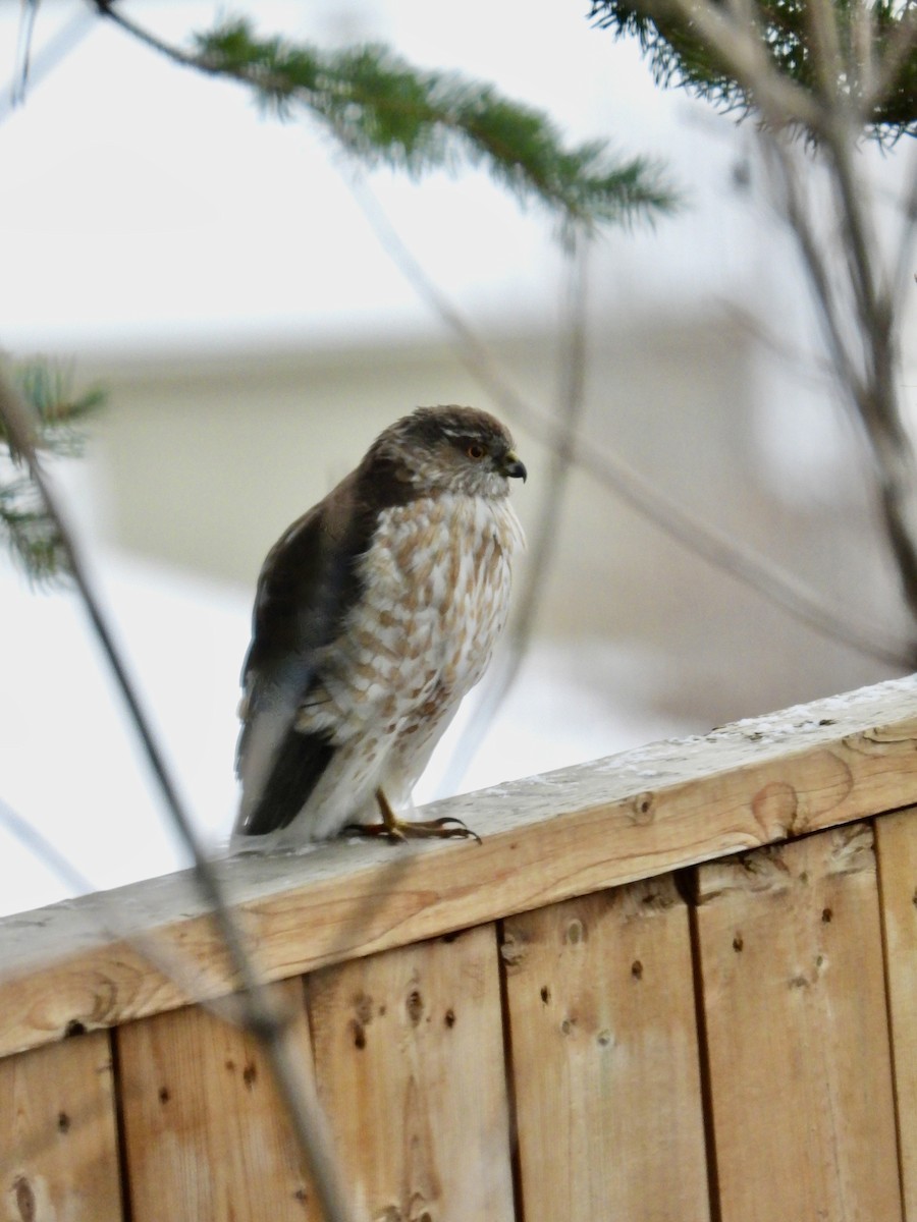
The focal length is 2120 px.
Width across the hawk @ (375, 630), please. In centimetres, please.
=> 12 cm
How far from the camera would you say the hawk @ (375, 630) is, in centimetres?
=> 106 cm
